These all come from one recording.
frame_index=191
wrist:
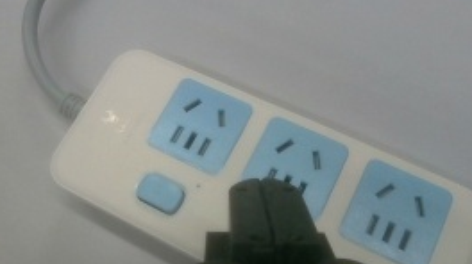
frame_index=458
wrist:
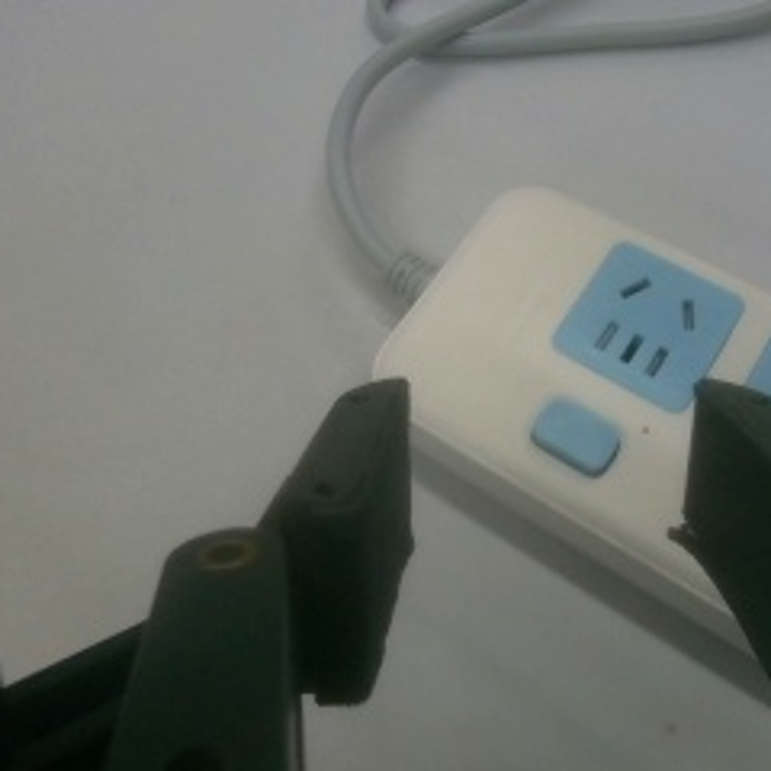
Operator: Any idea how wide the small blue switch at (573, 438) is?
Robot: 0.5 in
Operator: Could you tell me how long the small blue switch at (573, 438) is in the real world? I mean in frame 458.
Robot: 0.7 in
